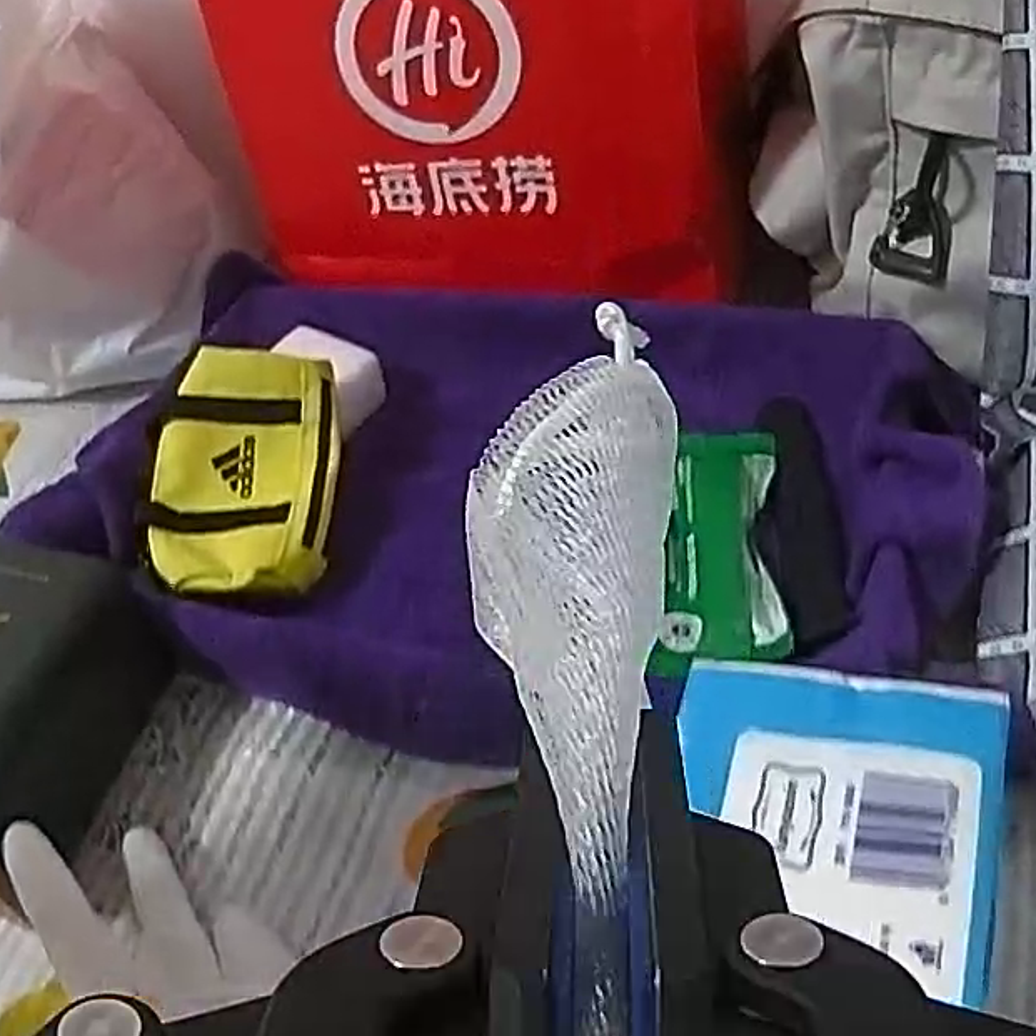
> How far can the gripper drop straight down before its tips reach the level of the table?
The fingertips are 17.1 centimeters off the table.
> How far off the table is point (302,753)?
Relative to the table, the height of point (302,753) is 0.0 centimeters.
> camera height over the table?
The camera is 28.4 centimeters above the table.
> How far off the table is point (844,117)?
Relative to the table, the height of point (844,117) is 11.4 centimeters.
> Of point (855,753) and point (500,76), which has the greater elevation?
Of point (855,753) and point (500,76), point (500,76) is higher.
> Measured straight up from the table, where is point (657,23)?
Point (657,23) is 15.9 centimeters above the table.
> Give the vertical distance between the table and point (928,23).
Point (928,23) is 15.8 centimeters above the table.
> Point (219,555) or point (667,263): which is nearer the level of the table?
The one that's lower is point (219,555).
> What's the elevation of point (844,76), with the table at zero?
Relative to the table, the height of point (844,76) is 13.2 centimeters.
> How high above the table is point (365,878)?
Measured up from the table, point (365,878) is at 0.0 centimeters.
